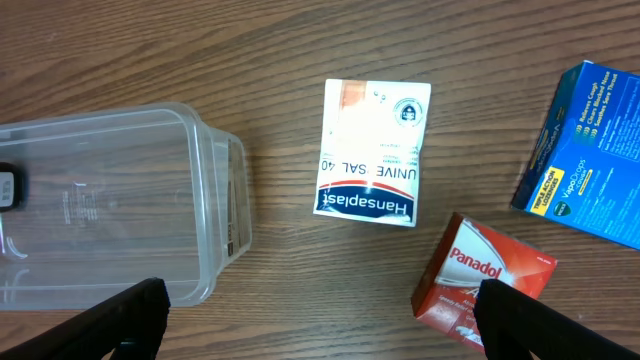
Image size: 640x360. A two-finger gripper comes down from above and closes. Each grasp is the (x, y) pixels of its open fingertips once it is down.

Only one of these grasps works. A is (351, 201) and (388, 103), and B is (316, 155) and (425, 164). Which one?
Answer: B

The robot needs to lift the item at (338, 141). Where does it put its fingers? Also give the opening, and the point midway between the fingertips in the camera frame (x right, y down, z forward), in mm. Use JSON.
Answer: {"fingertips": [[317, 148], [425, 157]], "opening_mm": 90, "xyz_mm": [44, -22, 272]}

